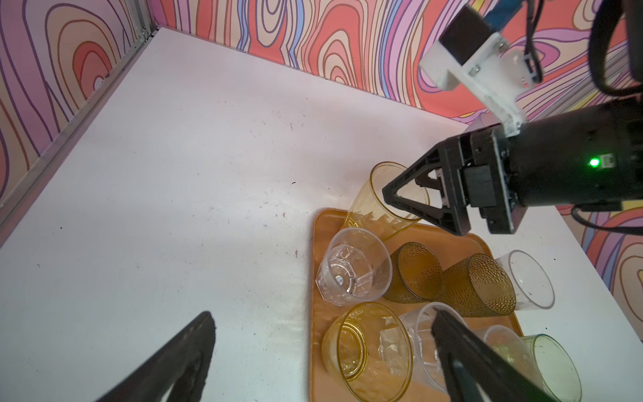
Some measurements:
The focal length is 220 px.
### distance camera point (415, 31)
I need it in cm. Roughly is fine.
58 centimetres.

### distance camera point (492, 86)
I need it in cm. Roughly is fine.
17 centimetres.

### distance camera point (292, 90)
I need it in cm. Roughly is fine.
55 centimetres.

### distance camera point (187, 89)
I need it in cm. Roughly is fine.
44 centimetres.

